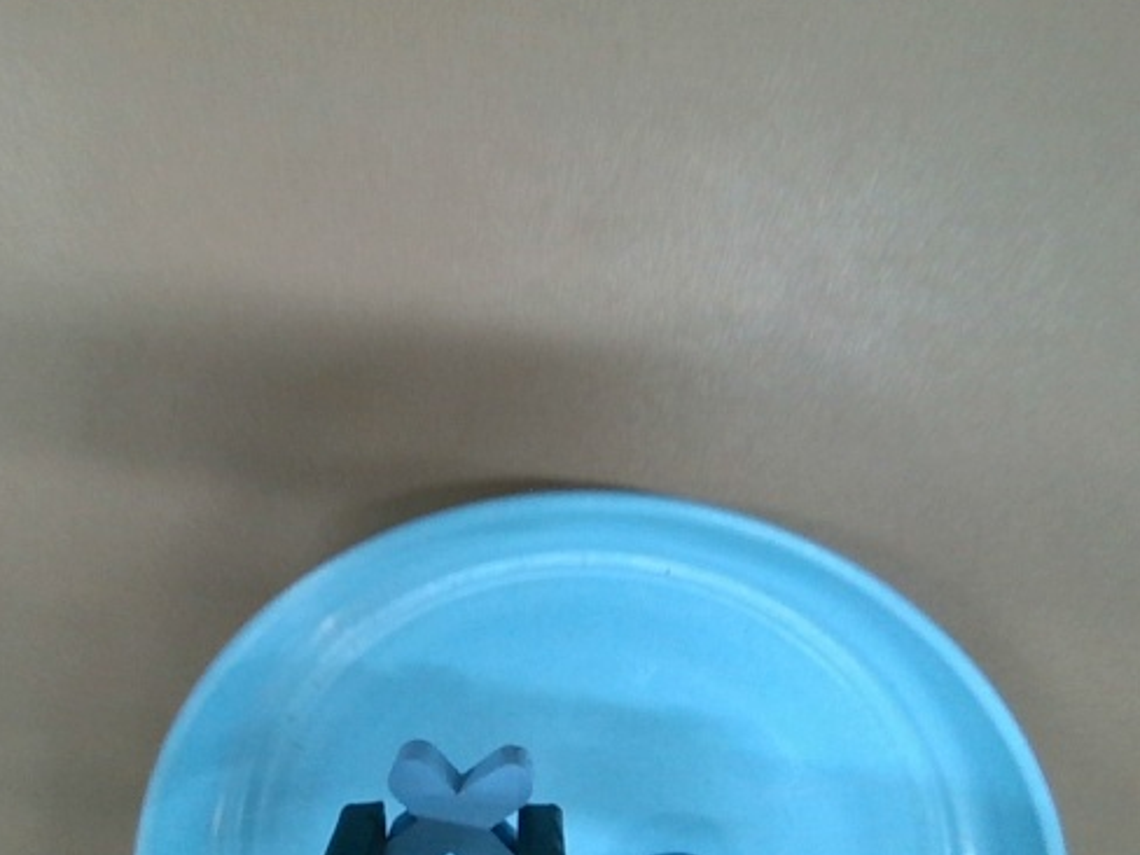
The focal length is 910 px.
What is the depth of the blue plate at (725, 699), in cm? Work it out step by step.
True size ≈ 17.4 cm
Edge pixels: (192, 695), (1057, 822)
Size in the image = √((1057 − 192)² + (822 − 695)²) = 874 px
Distance = focal length × true size / size in the image = 910 × 17.4 / 874 = 18.1 cm
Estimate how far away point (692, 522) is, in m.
0.17
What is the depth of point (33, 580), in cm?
20.7
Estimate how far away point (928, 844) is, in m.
0.20
